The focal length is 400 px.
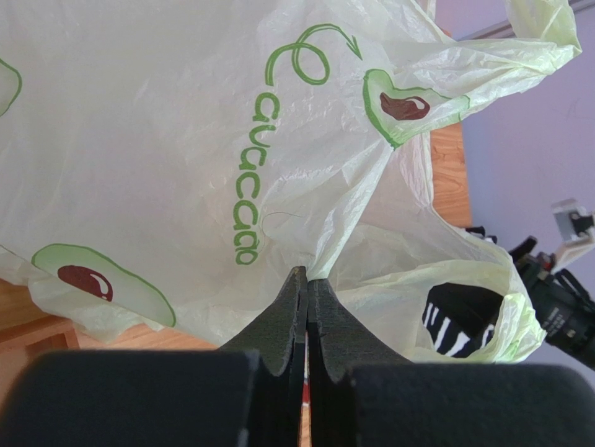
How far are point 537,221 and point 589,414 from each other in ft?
3.043

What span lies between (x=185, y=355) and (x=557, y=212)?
43.2 cm

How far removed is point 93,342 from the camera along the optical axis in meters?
0.321

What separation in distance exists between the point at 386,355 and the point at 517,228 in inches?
35.34

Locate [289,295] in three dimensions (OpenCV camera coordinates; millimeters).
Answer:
(-2, 21, 116)

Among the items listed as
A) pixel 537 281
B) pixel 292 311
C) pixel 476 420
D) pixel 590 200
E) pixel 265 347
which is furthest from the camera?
pixel 590 200

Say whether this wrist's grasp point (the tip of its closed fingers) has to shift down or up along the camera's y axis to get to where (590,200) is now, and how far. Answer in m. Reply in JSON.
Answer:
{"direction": "up", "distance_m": 0.066}

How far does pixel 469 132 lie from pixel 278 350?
946 millimetres

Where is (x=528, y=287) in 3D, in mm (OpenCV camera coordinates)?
(212, 59, 360)

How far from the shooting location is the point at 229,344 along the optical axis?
0.083 m

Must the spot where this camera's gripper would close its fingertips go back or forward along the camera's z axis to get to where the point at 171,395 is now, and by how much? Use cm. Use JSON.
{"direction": "back", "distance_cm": 11.7}

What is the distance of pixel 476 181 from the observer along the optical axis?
901 mm

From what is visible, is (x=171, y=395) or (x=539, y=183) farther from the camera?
(x=539, y=183)

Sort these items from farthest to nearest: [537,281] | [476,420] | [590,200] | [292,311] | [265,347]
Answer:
[590,200] > [537,281] > [292,311] > [265,347] > [476,420]

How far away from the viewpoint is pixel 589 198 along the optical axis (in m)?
0.762

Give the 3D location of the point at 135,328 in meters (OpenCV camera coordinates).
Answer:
(-0.141, 0.091, 0.351)

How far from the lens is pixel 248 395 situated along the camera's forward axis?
3.4 cm

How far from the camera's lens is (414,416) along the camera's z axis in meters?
0.031

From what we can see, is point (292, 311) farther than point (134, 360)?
Yes

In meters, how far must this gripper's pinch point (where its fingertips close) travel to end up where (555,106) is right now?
0.862

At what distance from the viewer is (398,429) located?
3.0 centimetres

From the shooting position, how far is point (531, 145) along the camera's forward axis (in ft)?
2.702

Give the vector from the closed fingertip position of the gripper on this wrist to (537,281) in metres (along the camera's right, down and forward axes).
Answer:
(0.220, 0.034, 0.217)

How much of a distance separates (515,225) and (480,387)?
941 millimetres

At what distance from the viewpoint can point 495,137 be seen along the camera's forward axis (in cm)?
87.0

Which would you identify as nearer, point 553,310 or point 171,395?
point 171,395

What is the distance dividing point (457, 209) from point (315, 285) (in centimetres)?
77.6
